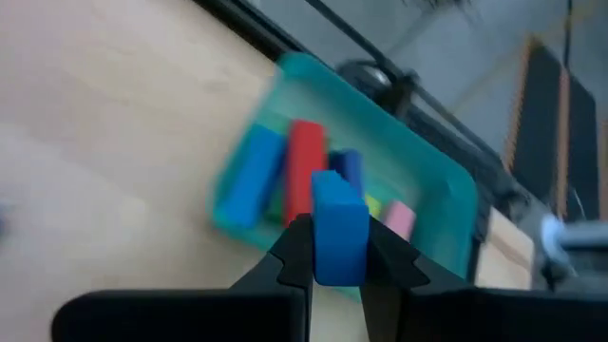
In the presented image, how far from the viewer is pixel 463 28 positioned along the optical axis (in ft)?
6.770

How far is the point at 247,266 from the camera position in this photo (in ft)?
0.718

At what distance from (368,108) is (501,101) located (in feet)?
7.327

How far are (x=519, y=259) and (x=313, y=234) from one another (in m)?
0.381

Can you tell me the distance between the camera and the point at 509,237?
1.196ft

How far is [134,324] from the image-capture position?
3.7 cm

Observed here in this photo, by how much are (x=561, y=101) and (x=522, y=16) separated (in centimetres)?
77.0

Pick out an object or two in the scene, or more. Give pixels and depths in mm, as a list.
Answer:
- blue block (338, 226): 83 mm
- teal tray (446, 205): 268 mm

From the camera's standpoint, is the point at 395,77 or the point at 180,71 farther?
the point at 395,77

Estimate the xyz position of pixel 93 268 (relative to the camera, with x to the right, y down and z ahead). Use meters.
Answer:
(-0.125, 0.056, 0.180)

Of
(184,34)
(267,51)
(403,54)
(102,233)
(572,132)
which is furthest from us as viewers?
(572,132)

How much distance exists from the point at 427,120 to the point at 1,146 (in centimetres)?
77.2

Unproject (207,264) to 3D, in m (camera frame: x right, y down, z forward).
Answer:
(-0.066, 0.062, 0.208)

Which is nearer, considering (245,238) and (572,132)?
(245,238)

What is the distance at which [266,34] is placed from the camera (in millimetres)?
257

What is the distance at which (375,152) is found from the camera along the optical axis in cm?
28.0

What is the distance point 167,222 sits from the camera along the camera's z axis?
0.668 feet

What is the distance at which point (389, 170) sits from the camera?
0.964 ft
